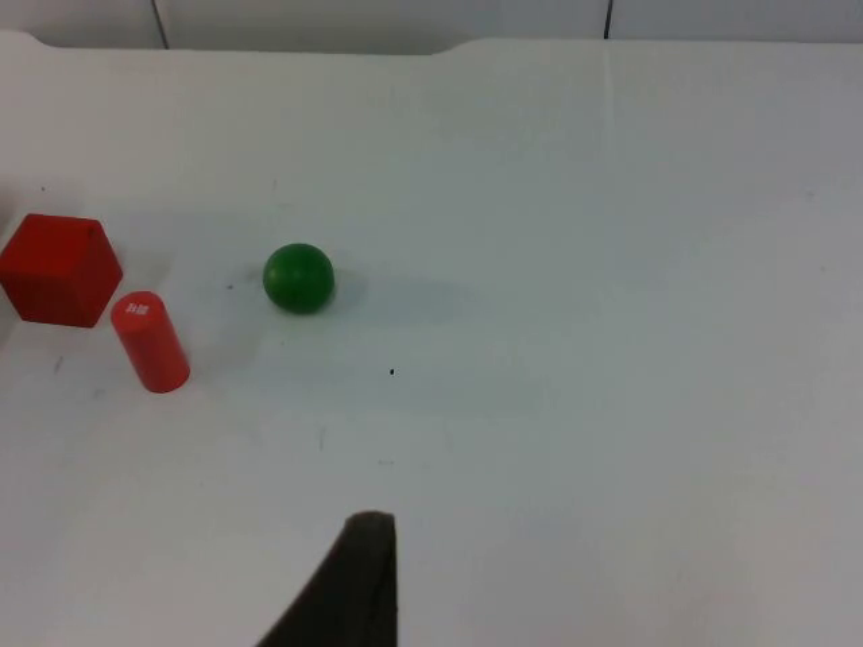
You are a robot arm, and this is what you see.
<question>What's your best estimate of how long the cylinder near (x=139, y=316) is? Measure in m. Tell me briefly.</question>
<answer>In real life, the cylinder near (x=139, y=316) is about 0.06m long.</answer>
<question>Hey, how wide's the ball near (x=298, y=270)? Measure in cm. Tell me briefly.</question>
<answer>Side to side, the width of the ball near (x=298, y=270) is about 4cm.</answer>
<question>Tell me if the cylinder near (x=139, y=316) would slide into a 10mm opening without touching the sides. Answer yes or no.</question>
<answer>no</answer>
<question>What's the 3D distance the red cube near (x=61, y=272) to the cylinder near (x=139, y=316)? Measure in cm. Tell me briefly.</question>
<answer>Straight-line distance, the red cube near (x=61, y=272) to the cylinder near (x=139, y=316): 8cm.</answer>
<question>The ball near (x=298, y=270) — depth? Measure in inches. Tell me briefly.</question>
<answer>From the viewpoint of this photo, the ball near (x=298, y=270) is 20in away.</answer>
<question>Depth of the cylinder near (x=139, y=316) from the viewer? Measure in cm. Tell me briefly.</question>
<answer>The cylinder near (x=139, y=316) sits 45cm from the camera.</answer>
